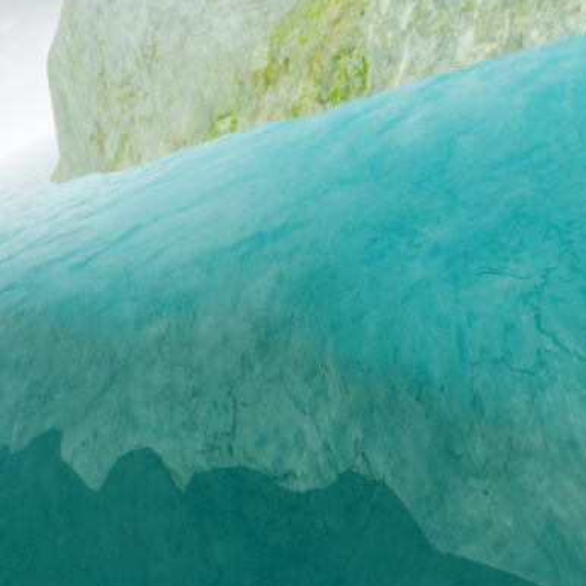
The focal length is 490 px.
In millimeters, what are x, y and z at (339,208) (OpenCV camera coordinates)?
(1140, -2307, 13187)

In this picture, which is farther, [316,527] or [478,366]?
[316,527]

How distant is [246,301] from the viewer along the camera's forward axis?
14.9m

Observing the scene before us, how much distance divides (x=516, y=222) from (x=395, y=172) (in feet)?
12.3

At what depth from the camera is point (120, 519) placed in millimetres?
14090

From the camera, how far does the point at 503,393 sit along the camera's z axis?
8954 millimetres

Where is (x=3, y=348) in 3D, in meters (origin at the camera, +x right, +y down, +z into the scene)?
(-14.74, 2.80, 23.00)

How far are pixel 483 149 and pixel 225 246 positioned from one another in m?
7.89

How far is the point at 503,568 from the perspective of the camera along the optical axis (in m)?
8.88

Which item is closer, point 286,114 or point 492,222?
point 492,222

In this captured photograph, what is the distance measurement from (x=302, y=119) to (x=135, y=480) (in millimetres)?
11726

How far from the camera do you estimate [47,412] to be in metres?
16.8

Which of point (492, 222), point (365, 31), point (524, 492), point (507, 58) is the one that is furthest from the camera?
point (365, 31)

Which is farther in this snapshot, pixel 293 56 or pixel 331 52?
pixel 293 56

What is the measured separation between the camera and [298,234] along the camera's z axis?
1384cm

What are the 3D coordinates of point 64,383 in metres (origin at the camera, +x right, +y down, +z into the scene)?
(-8.86, 3.45, 17.90)

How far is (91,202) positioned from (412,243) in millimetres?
19889

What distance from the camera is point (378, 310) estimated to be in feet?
34.6

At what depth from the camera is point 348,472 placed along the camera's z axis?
11847 mm

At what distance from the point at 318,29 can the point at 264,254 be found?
24.5 ft

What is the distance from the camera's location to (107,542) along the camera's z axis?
14.3m

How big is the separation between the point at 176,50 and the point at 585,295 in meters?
17.3

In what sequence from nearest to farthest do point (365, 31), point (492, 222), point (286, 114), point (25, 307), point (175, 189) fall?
point (492, 222)
point (365, 31)
point (286, 114)
point (175, 189)
point (25, 307)
